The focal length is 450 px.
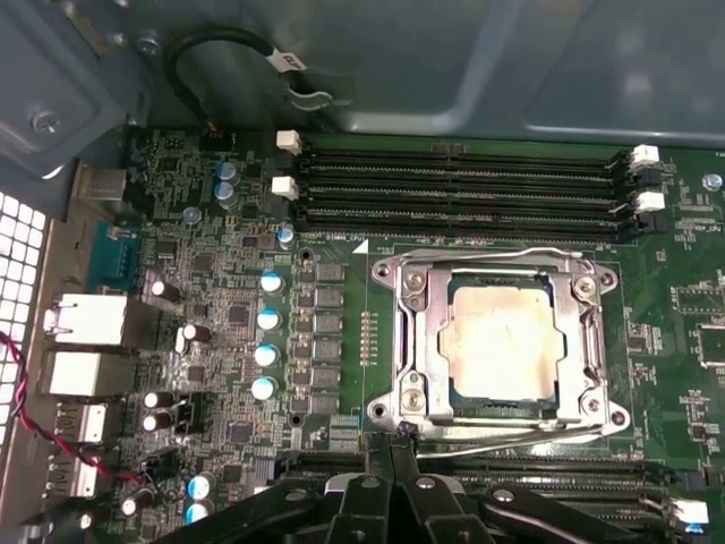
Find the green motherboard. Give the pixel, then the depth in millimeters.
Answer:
(330, 341), 176 millimeters

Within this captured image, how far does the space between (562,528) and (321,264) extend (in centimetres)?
12.2

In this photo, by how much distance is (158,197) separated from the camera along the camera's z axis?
7.69 inches

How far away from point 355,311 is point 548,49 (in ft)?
0.387

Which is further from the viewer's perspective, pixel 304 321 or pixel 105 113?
pixel 304 321

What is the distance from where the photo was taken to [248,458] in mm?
173

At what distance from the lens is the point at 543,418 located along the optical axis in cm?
17.3

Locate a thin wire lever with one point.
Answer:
[499, 255]

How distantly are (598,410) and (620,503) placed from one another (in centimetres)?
3.5

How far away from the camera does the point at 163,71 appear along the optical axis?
0.500ft

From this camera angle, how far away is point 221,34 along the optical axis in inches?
5.67

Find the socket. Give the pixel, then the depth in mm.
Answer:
[414,341], 178 mm

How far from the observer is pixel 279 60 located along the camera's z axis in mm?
161

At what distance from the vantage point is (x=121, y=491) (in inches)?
6.60

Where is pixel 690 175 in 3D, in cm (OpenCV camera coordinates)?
(15.0, -4.7, 20.2)

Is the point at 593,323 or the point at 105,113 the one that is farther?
the point at 593,323

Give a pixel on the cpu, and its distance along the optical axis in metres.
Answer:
[501,341], 0.176 metres

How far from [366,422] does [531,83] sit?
0.144m

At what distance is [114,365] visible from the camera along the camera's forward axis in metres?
0.163

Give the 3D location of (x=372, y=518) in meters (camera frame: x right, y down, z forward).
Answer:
(0.002, 0.048, 0.089)
